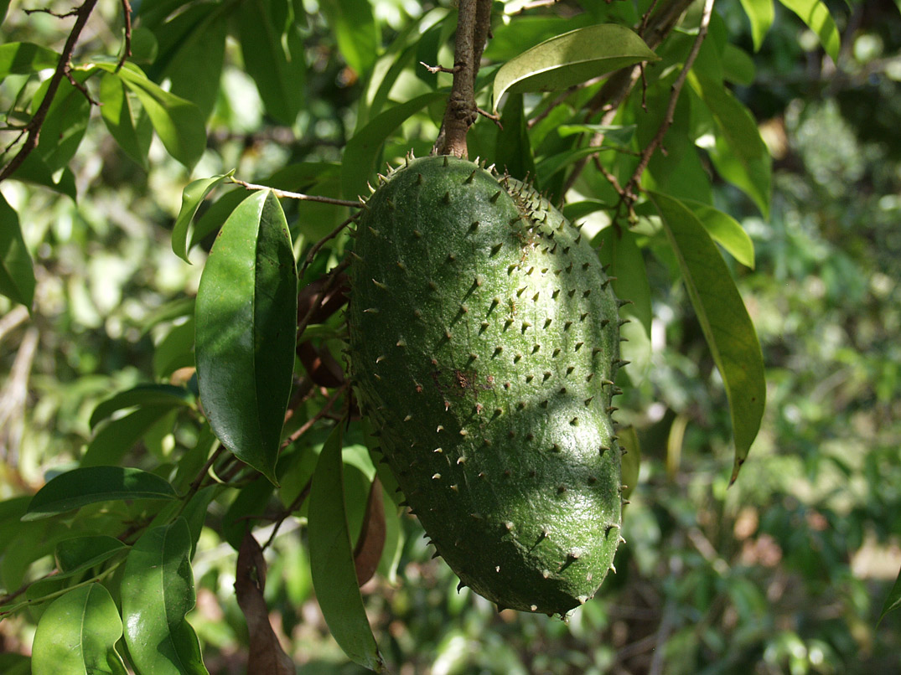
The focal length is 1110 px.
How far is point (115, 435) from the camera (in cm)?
72.5
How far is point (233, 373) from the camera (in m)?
0.482
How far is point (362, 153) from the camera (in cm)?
60.6
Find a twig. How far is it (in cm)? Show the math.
Pixel: (297, 194)
Endpoints: (229, 179), (359, 206)
Size in the image = sqrt((359 - 229)^2 + (206 - 179)^2) = 133 px
Actual size ≈ 6.3 cm
Distance from the camera = focal length * actual size / size in the image = 1110 * 6.3 / 133 = 52.6 cm
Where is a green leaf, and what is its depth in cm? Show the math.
Pixel: (250, 332)
Endpoints: (244, 461), (255, 193)
Size in the image = sqrt((255 - 244)^2 + (461 - 193)^2) = 268 px
Actual size ≈ 11.8 cm
Distance from the camera = focal length * actual size / size in the image = 1110 * 11.8 / 268 = 48.9 cm
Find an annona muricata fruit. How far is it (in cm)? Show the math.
Pixel: (492, 380)
Endpoints: (431, 157), (553, 610)
Size in the image = sqrt((553 - 431)^2 + (610 - 157)^2) = 469 px
Actual size ≈ 21.0 cm
Distance from the camera = focal length * actual size / size in the image = 1110 * 21.0 / 469 = 49.7 cm
